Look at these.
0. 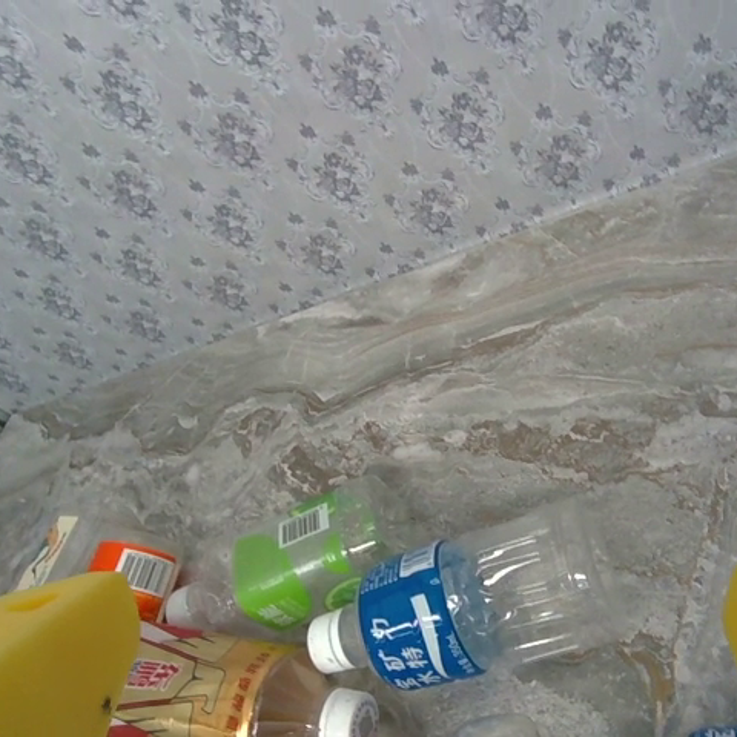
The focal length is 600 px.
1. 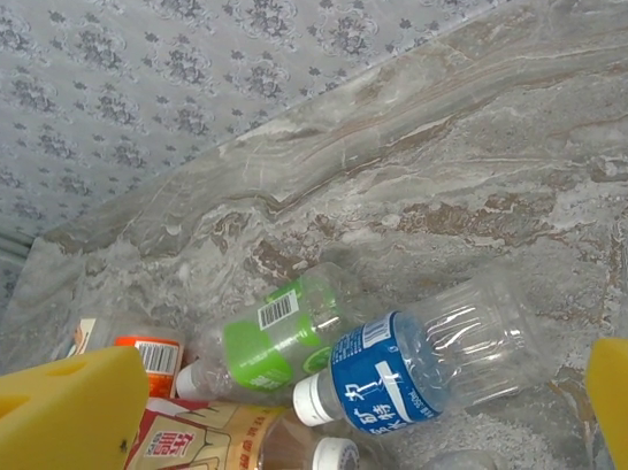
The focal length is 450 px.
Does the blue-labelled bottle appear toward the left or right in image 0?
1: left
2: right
2
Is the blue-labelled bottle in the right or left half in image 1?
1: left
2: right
2
